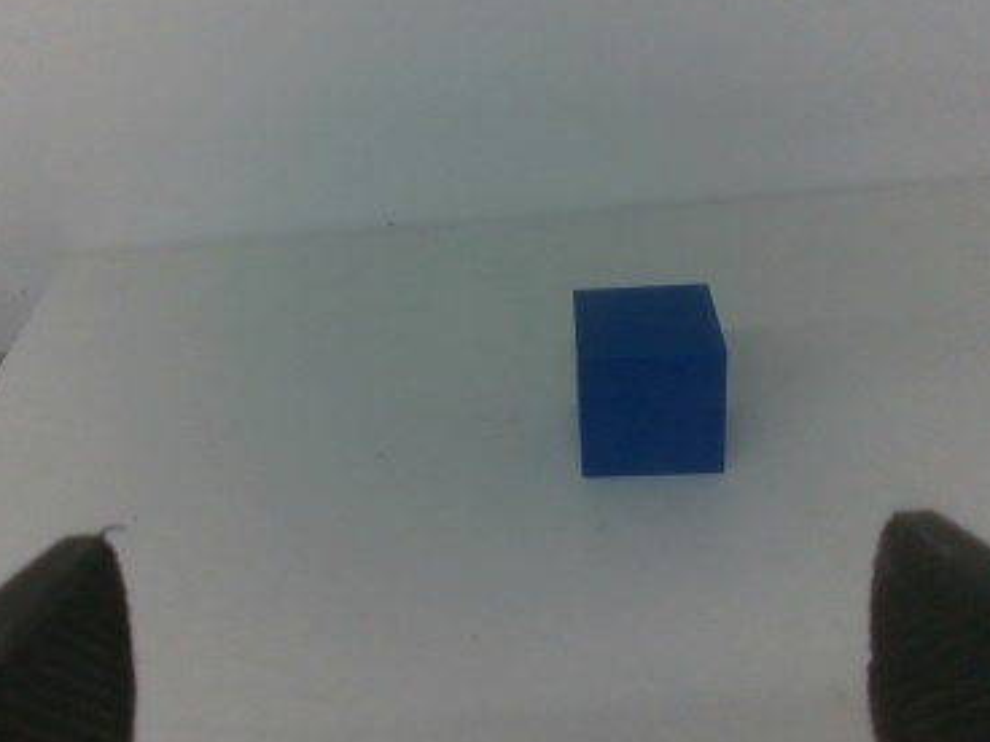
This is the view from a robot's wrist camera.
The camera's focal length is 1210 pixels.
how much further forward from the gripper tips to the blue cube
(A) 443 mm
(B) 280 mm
(B) 280 mm
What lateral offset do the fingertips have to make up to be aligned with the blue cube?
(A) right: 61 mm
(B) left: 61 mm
(A) right: 61 mm
